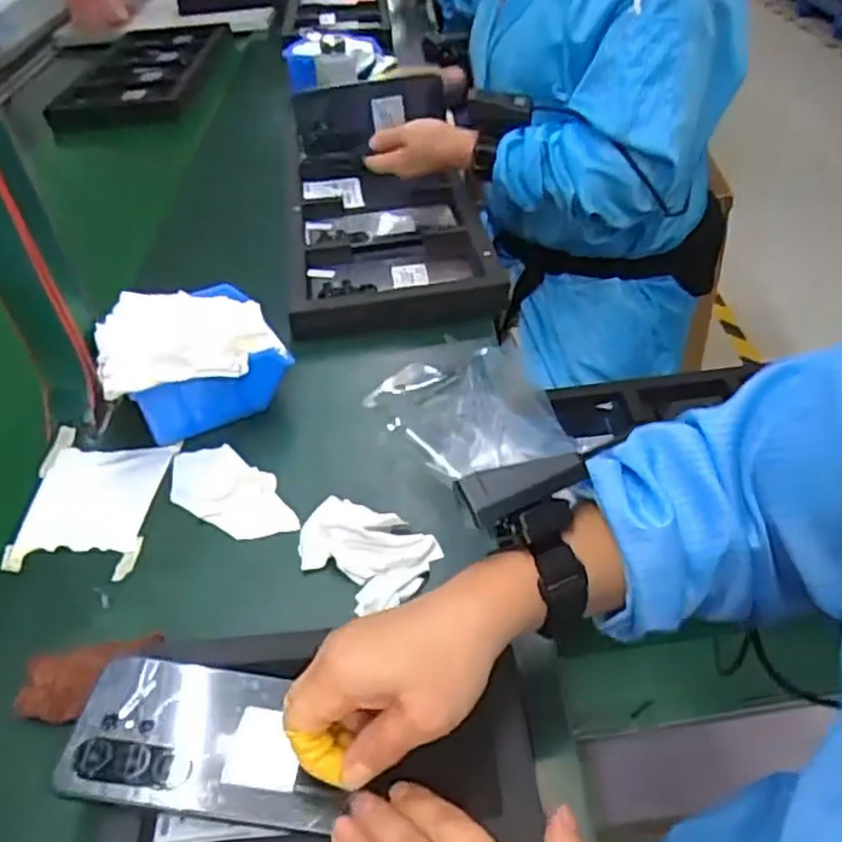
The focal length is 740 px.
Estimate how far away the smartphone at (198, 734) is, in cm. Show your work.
Edge pixels: (59, 758), (344, 802)
Physical span across the view ≈ 15.5 cm
Span in pixels = √((344 - 59)² + (802 - 758)²) = 288 px
Depth = focal length · physical span / span in pixels = 740 · 15.5 / 288 = 39.8 cm
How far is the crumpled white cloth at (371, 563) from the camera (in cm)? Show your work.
Edge pixels: (313, 510), (416, 593)
Physical span across the view ≈ 9.3 cm
Span in pixels = √((416 - 313)² + (593 - 510)²) = 132 px
Depth = focal length · physical span / span in pixels = 740 · 9.3 / 132 = 52.1 cm
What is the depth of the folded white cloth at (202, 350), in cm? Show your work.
Edge pixels: (96, 374), (281, 342)
Physical span across the view ≈ 15.8 cm
Span in pixels = √((281 - 96)² + (374 - 342)²) = 188 px
Depth = focal length · physical span / span in pixels = 740 · 15.8 / 188 = 62.2 cm
